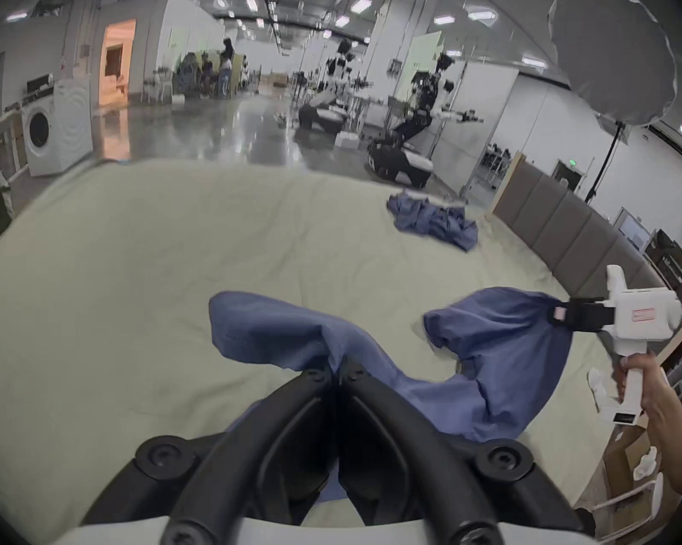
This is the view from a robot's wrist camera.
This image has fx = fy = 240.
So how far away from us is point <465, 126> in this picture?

2429 mm

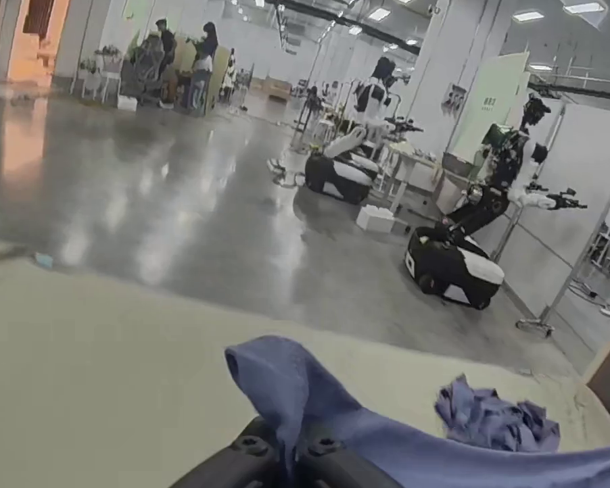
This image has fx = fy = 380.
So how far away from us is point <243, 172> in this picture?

3810 mm

